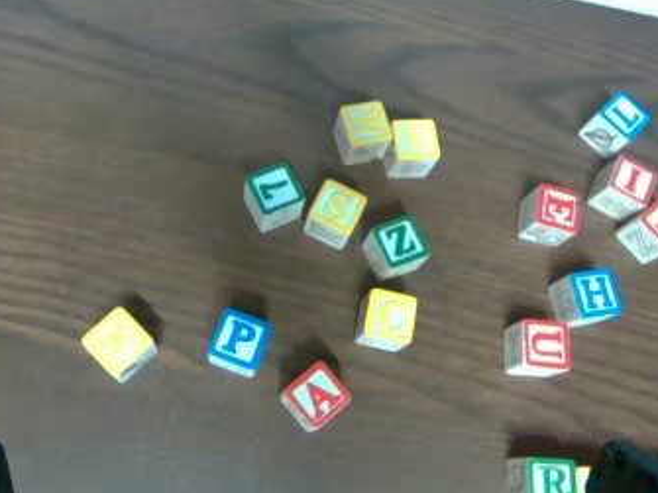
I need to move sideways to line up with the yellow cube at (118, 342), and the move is 101 millimeters to the left.
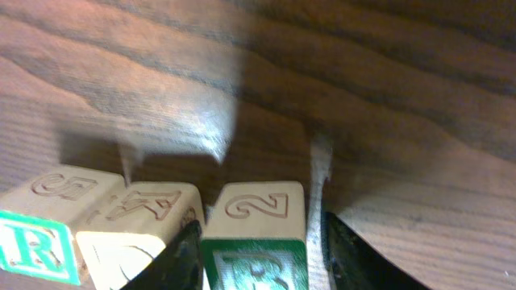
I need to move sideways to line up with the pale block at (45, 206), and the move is 69 millimeters to the left.
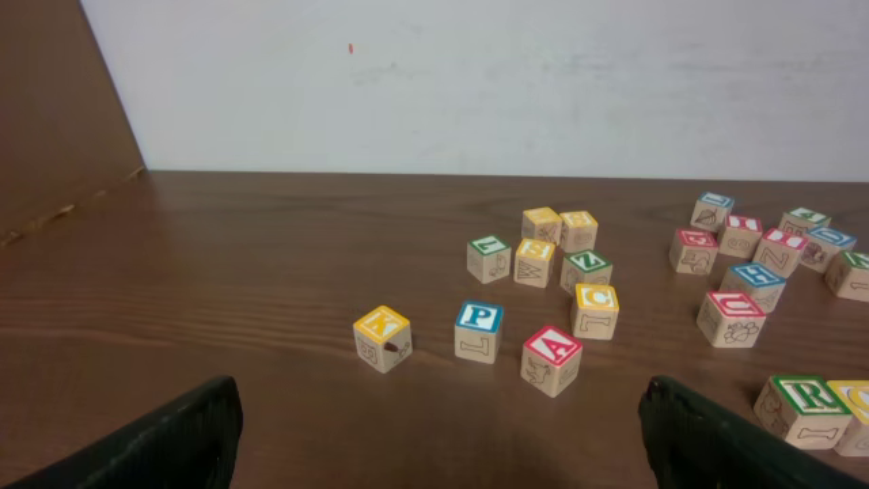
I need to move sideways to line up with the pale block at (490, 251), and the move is 47 millimeters to the right.
